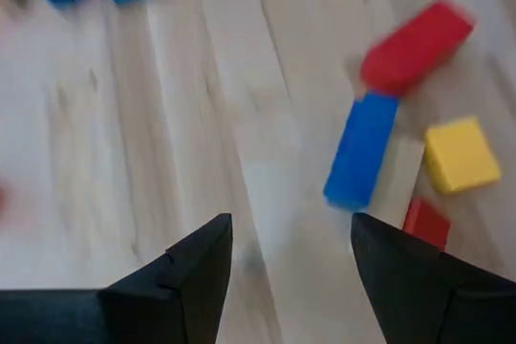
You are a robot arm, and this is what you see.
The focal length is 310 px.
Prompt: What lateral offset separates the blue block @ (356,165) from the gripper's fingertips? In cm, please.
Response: 4.0 centimetres right

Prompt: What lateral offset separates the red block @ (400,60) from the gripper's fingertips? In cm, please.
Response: 7.1 centimetres right

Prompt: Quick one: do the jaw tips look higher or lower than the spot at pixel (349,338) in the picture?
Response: Higher

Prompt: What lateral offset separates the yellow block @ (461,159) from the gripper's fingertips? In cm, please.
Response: 10.1 centimetres right

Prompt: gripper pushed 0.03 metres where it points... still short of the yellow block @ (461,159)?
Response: Yes

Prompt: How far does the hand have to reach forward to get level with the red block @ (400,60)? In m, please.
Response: ~0.096 metres

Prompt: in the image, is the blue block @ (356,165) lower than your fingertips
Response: No

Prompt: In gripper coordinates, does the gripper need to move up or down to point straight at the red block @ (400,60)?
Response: Up

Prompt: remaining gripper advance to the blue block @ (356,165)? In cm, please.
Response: ~6.2 centimetres

